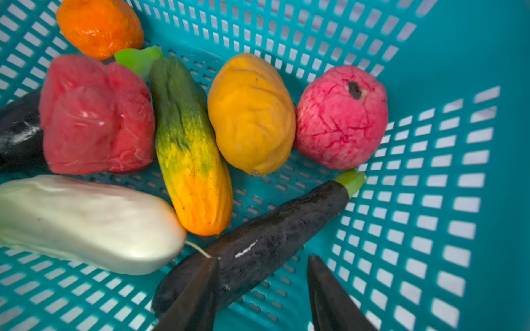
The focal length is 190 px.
Pushing the pink fruit at (x=343, y=108) in a straight line until it touches the red pepper at (x=94, y=106): which way does the pink fruit at (x=343, y=108) travel in the camera's view, right or left? Left
Rotate the picture so its left edge becomes the top. Is the pink fruit at (x=343, y=108) now below or above the dark eggplant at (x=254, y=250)? Below
After the wrist spins the camera half a turn around its viewing axis, where would the red pepper at (x=94, y=106) be relative to the dark eggplant: left or right? Right
